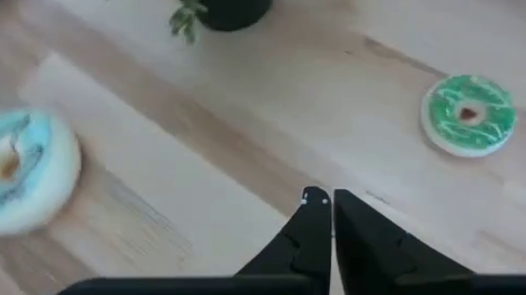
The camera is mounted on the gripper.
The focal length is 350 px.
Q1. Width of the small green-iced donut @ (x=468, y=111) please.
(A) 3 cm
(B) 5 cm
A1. B

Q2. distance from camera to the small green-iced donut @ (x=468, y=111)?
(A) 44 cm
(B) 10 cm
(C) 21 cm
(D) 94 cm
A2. C

